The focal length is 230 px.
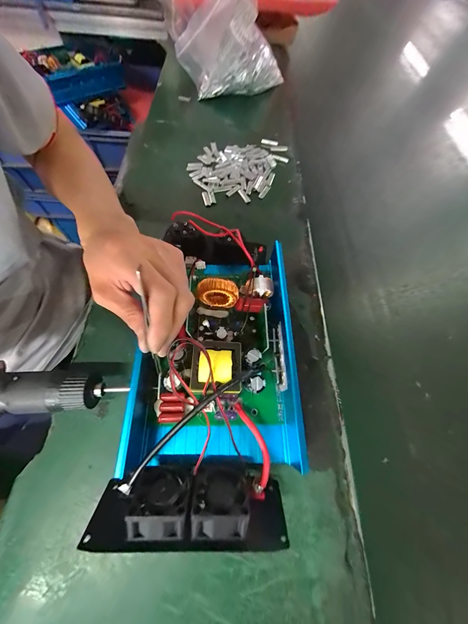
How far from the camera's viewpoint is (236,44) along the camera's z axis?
0.396 m

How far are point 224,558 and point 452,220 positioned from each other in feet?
4.539

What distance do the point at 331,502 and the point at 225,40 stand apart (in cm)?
69.7

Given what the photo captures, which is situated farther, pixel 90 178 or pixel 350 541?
pixel 90 178

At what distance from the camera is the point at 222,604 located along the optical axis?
0.171 metres

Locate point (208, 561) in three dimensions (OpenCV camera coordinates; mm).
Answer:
(-20, 200, 181)

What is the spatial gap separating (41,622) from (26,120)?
43.0 centimetres

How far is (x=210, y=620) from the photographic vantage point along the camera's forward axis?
0.167 meters

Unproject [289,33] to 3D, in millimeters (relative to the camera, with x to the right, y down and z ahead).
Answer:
(146, -737, 598)

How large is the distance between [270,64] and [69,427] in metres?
0.707

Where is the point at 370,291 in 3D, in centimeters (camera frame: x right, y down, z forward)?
(69.7, -10.3, 115.4)

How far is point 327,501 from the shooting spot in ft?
0.648

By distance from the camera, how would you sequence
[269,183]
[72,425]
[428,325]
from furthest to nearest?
[428,325], [269,183], [72,425]

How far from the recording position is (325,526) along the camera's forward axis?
0.625ft

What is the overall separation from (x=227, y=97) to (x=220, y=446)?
62.8 cm

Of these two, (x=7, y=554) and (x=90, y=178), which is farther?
(x=90, y=178)

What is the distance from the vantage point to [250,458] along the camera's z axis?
0.202 metres

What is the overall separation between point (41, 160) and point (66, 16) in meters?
0.756

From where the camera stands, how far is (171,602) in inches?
6.67

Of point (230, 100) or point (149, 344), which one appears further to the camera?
point (230, 100)

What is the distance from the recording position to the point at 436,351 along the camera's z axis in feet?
3.223

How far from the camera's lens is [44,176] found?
28.9cm

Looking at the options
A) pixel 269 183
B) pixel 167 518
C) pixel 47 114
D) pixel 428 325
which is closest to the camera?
pixel 167 518
